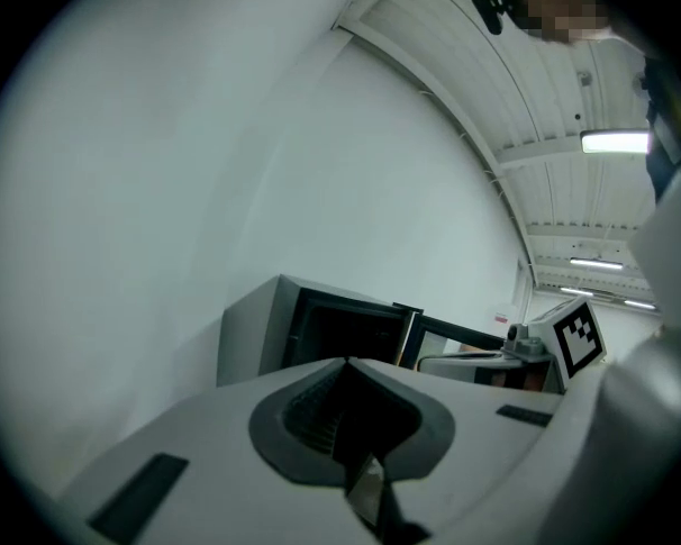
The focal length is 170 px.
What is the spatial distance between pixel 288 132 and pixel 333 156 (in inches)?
8.82

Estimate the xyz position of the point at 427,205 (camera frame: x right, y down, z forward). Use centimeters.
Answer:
(56.2, -44.1, 99.1)

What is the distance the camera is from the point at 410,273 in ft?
3.195

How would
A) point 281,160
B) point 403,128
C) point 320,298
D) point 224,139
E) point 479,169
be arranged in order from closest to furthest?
1. point 320,298
2. point 224,139
3. point 281,160
4. point 403,128
5. point 479,169

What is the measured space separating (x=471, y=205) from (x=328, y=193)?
1.406 m

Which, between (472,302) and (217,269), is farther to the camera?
(472,302)

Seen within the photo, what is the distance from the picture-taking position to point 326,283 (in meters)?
0.747

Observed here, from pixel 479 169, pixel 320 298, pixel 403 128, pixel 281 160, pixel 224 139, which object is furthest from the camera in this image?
pixel 479 169

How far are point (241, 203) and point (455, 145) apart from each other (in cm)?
173.9

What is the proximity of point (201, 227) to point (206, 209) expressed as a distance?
6.0 cm

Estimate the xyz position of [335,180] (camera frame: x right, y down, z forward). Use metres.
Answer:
(-0.023, -0.414, 0.710)

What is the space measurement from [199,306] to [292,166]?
2.064 ft

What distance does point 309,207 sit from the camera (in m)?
0.675

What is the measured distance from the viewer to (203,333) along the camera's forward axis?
0.483 m

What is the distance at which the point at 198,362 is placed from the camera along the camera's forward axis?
47.2 cm

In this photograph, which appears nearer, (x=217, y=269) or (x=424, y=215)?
(x=217, y=269)

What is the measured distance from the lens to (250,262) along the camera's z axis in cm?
59.8

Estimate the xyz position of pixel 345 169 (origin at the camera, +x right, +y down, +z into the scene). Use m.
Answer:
(0.022, -0.483, 0.725)

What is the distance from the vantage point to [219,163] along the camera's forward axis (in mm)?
445

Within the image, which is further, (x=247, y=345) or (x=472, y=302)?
(x=472, y=302)

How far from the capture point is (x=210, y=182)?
44.2 cm

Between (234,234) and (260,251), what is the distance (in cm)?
12.0

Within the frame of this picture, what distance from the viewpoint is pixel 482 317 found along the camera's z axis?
5.407ft
